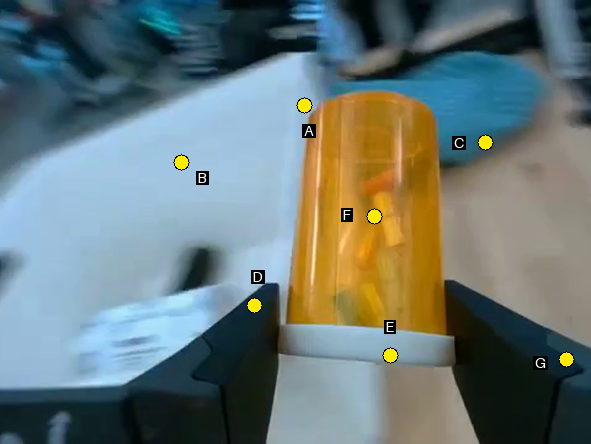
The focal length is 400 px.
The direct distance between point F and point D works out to 0.036 m.
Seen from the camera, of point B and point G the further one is point B.
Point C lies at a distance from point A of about 0.245 m.
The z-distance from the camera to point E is 0.084 m.
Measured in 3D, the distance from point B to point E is 0.395 m.
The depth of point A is 0.370 m.
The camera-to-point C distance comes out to 0.472 m.
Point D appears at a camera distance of 0.091 m.
